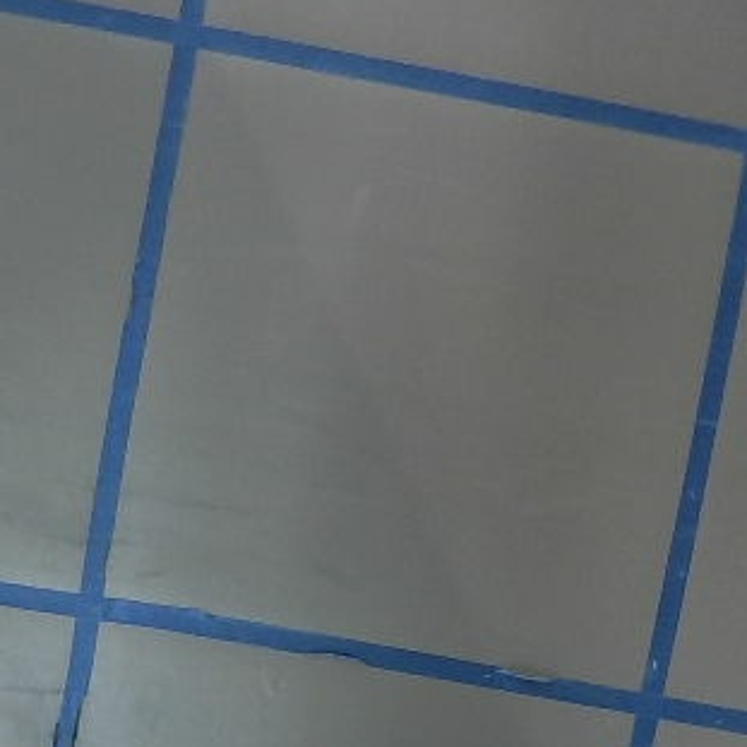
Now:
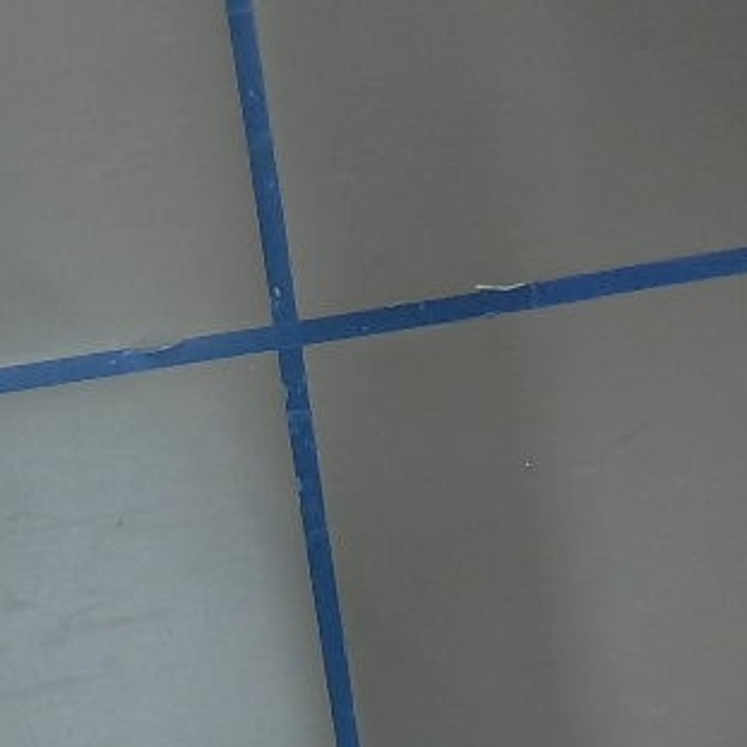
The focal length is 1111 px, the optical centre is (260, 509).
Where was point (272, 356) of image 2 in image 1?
[629, 719]
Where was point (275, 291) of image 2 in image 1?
[652, 663]
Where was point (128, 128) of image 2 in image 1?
[577, 484]
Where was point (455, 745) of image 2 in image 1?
out of view
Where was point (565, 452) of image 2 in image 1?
out of view
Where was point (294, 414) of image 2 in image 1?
out of view
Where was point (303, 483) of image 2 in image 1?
out of view
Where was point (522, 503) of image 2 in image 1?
out of view
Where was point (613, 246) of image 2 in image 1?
out of view
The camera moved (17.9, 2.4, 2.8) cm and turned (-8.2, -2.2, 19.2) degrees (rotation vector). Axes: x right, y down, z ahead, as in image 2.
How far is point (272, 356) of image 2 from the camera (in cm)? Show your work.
In image 1: (629, 719)
Lens distortion: small
With the camera's turn undone = (629, 719) rotated by (8.2, 2.2, -19.2) degrees = (696, 422)
Parallax in x = 696 - 272 = 424 px
Pixels from centre = 696 - 260 = 436 px
Depth = (focal length * move right - pixels from centre * move ahead) / parallax = (1111 * 17.9 - 436 * 2.8) / 424 = (19886.9 - 1220.8) / 424 = 18666.1 / 424 = 44.0 cm
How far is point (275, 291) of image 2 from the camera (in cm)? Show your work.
In image 1: (652, 663)
Lens distortion: small
With the camera's turn undone = (652, 663) rotated by (8.2, 2.2, -19.2) degrees = (702, 361)
Parallax in x = 702 - 275 = 427 px
Pixels from centre = 702 - 260 = 442 px
Depth = (focal length * move right - pixels from centre * move ahead) / parallax = (1111 * 17.9 - 442 * 2.8) / 427 = (19886.9 - 1237.6) / 427 = 18649.3 / 427 = 43.7 cm
